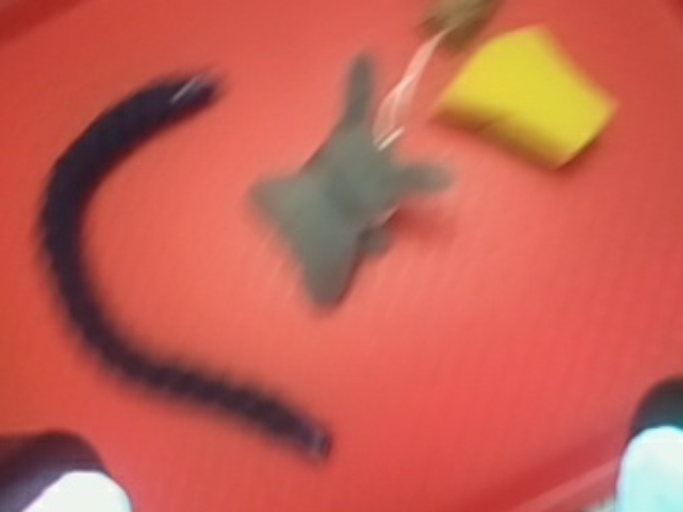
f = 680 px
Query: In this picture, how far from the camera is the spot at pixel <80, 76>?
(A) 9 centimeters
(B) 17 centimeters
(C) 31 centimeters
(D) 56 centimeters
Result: (C) 31 centimeters
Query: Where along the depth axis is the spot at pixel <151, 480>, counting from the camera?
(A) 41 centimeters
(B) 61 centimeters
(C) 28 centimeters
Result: (C) 28 centimeters
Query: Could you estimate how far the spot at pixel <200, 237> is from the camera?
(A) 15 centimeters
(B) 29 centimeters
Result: (B) 29 centimeters
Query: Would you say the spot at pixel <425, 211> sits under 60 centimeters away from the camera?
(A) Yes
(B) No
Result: (A) Yes
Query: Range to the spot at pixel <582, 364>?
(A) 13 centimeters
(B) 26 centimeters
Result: (B) 26 centimeters
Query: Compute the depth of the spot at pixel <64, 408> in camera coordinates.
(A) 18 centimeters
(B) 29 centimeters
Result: (B) 29 centimeters
